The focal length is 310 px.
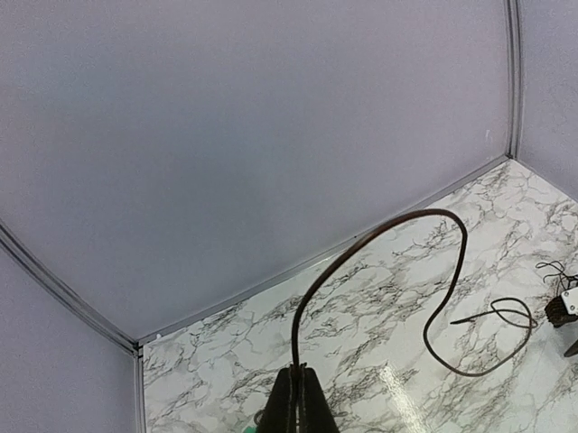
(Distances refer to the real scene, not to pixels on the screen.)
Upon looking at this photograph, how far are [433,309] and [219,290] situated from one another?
462 millimetres

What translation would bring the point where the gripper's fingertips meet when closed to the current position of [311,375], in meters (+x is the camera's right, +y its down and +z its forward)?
(0.004, -0.007, -0.009)

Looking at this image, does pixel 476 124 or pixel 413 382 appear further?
pixel 476 124

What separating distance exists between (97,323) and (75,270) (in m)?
0.16

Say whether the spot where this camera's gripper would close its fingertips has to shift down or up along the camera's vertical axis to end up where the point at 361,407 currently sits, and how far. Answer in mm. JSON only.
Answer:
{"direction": "down", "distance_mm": 246}

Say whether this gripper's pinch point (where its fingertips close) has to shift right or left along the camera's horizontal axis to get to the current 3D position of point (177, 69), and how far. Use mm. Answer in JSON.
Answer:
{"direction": "left", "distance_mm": 178}

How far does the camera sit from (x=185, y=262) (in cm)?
60.6

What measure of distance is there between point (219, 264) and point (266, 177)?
0.22 metres

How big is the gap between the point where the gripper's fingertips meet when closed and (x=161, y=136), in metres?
0.46

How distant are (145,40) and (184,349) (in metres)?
0.62

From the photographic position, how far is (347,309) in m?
0.57

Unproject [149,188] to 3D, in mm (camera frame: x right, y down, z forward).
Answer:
(-255, -59, 492)

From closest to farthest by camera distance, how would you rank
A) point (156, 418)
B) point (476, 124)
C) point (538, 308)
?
point (538, 308) < point (156, 418) < point (476, 124)

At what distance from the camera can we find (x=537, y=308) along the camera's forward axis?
410mm

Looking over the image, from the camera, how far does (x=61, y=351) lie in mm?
467

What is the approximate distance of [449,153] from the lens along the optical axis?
0.66m

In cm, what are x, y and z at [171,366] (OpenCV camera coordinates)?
(-27.7, 32.4, 59.5)

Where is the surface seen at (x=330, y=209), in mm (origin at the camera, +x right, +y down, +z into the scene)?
(75, -27, 643)

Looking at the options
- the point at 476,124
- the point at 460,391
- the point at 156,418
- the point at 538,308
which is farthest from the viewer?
the point at 476,124

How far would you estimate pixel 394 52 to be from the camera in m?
0.48

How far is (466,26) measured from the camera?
0.48 m

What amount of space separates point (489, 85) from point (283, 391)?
0.79m

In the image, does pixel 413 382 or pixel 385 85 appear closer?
pixel 413 382

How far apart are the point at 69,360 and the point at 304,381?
66.4cm

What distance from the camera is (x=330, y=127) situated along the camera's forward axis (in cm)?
53.5

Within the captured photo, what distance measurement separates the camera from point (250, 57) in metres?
0.42
